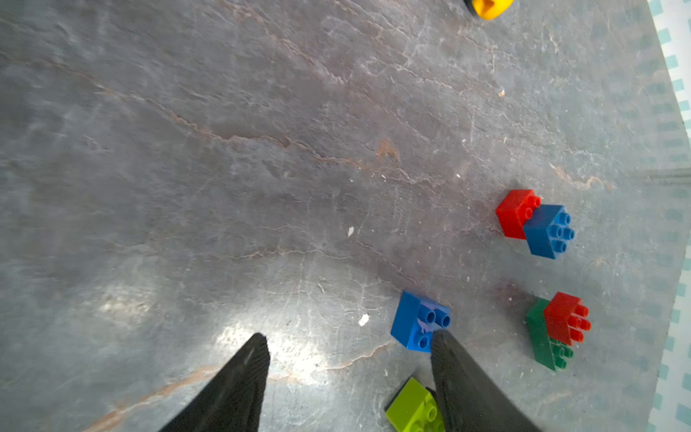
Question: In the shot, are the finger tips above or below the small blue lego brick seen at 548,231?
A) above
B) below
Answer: B

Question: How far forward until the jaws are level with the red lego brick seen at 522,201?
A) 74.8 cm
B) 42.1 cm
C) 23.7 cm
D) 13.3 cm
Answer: D

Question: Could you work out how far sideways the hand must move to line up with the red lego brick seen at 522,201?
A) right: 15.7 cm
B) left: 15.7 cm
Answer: A

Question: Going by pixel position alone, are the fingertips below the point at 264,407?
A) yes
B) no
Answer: B

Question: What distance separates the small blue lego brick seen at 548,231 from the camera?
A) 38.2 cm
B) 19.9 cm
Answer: B

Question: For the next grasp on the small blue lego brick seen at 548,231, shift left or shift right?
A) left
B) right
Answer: B

